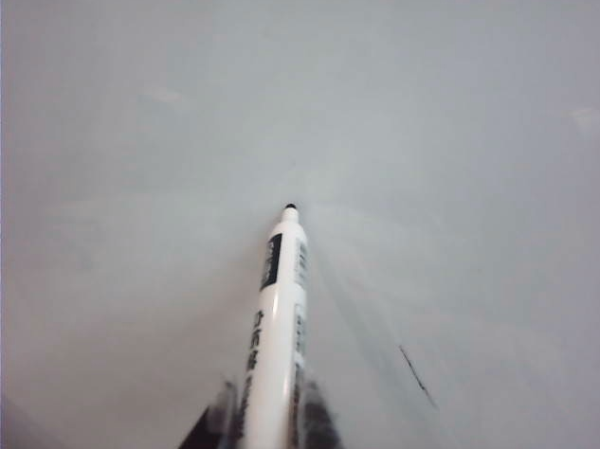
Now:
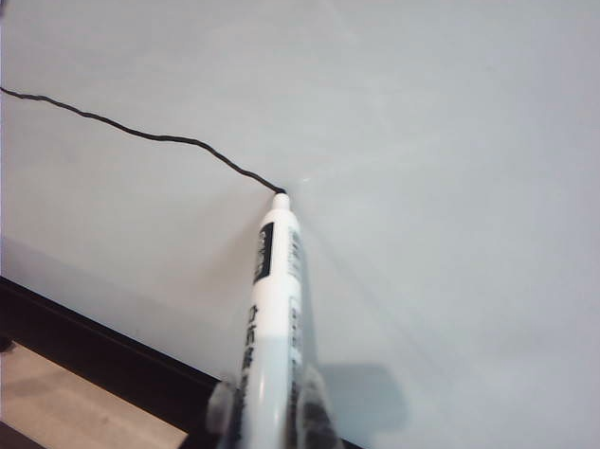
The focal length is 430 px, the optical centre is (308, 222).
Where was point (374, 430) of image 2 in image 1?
out of view
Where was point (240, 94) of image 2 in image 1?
out of view
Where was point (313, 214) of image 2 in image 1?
out of view
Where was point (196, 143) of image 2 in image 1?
out of view
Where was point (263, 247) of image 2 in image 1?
moved
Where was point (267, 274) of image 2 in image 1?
moved
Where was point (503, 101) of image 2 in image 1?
out of view
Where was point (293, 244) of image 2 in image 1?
moved
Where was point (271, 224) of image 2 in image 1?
moved
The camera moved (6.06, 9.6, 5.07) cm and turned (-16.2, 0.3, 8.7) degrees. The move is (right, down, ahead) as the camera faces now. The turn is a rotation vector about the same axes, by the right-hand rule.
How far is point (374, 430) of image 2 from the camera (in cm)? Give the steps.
Same point in image 1: out of view, so can't triangulate
Depth by eye: about 23.4 cm
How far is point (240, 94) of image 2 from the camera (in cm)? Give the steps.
Same point in image 1: out of view, so can't triangulate
Depth by eye: about 16.6 cm
